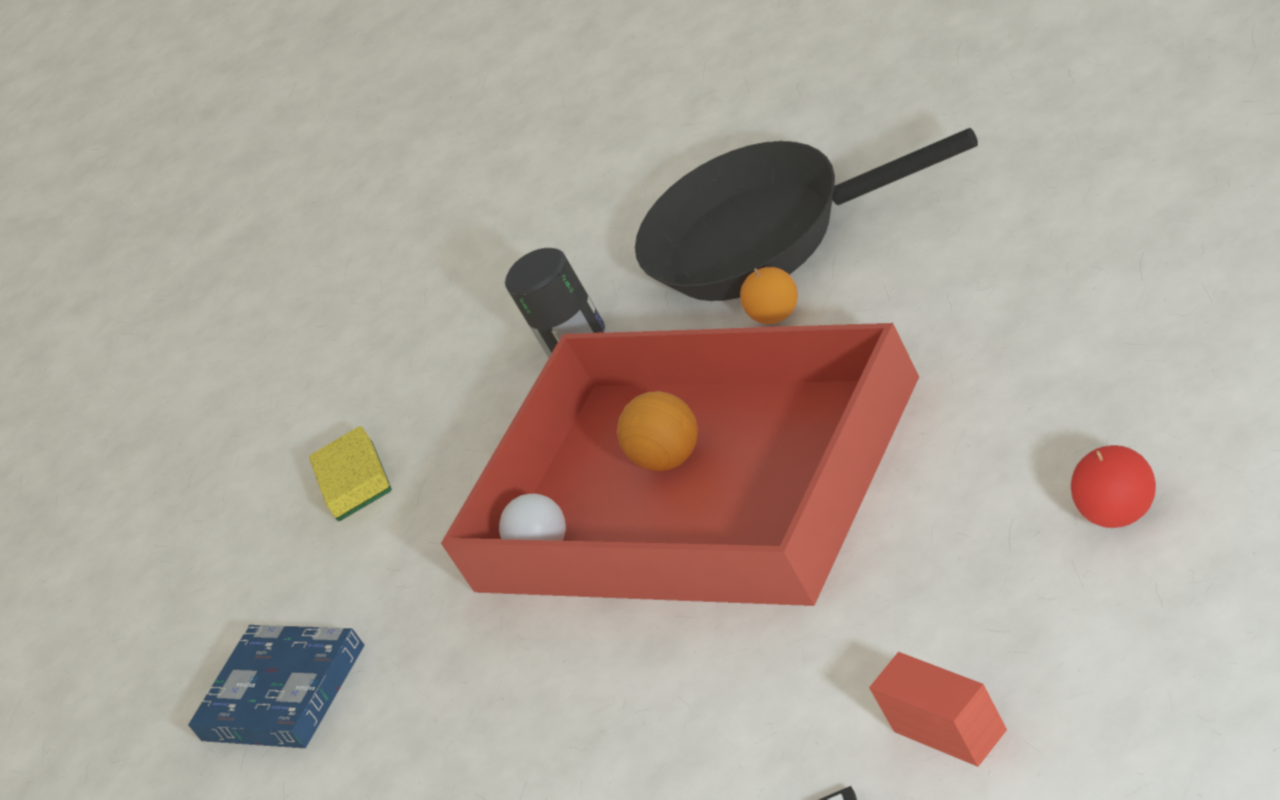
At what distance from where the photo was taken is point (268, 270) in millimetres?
3173

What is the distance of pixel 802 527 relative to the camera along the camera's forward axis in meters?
2.28

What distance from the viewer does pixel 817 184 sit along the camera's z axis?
2.77 meters

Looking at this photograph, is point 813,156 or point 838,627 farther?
point 813,156

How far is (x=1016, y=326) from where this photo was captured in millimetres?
2463

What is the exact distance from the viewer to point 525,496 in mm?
2489

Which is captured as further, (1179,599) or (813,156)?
(813,156)

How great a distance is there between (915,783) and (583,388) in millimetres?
733

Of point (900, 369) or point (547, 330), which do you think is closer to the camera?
point (900, 369)

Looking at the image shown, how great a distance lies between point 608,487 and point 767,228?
0.39 metres

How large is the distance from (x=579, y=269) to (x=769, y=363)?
0.41 m

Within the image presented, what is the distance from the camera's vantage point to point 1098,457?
7.142 ft

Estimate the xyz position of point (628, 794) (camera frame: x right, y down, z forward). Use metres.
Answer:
(-0.010, 0.353, 2.221)

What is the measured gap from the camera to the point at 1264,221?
2.42 m

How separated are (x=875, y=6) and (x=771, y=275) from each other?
555 millimetres

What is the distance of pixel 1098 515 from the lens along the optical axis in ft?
7.12

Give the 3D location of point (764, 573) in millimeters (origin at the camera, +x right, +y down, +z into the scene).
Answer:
(115, 160, 2289)
